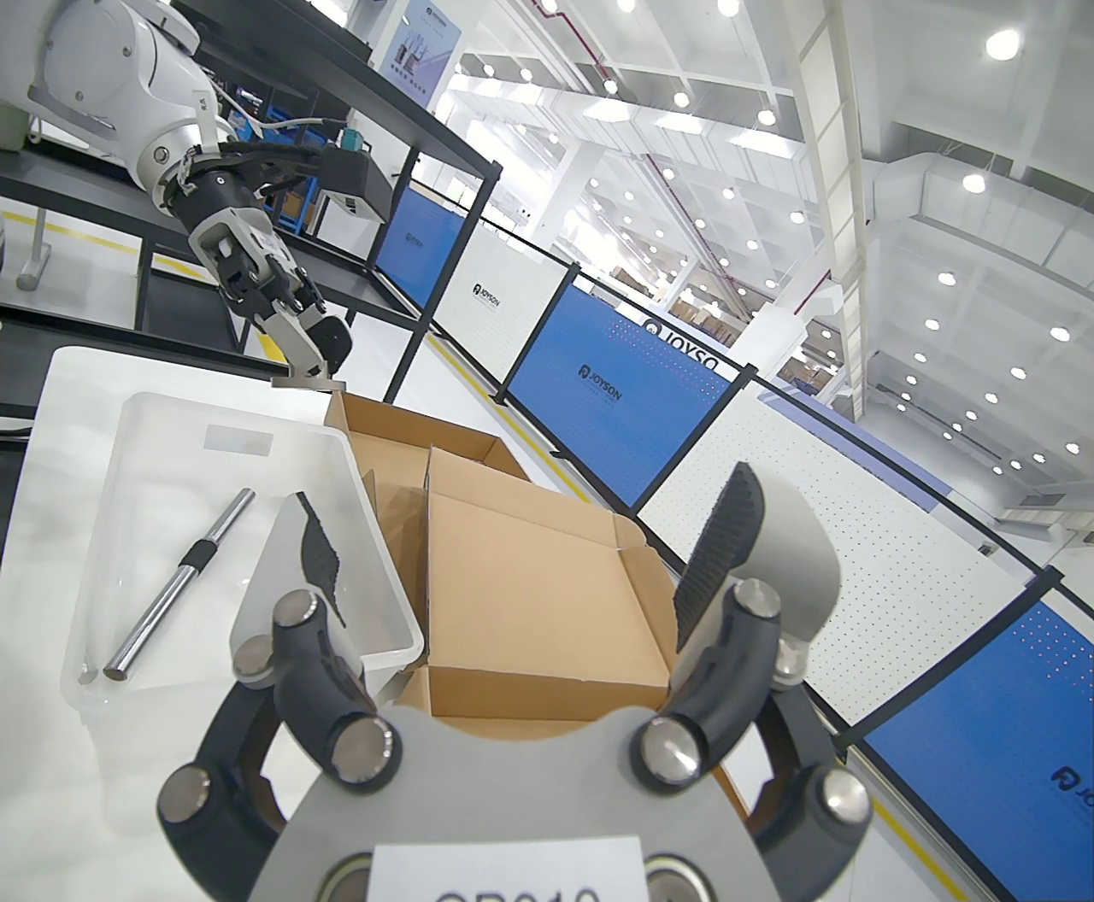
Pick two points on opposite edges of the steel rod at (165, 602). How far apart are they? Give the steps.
True size ≈ 19.5 cm
Edge pixels: (111, 678), (246, 489)
Size in the image = √((246 − 111)² + (678 − 489)²) = 232 px
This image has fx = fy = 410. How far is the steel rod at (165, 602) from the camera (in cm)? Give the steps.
Distance = focal length × true size / size in the image = 410 × 19.5 / 232 = 34.5 cm
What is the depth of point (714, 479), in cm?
217.2
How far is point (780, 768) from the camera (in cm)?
6.7
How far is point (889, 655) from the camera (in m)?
1.542
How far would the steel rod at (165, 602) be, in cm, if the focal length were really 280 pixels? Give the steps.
Distance = focal length × true size / size in the image = 280 × 19.5 / 232 = 23.5 cm
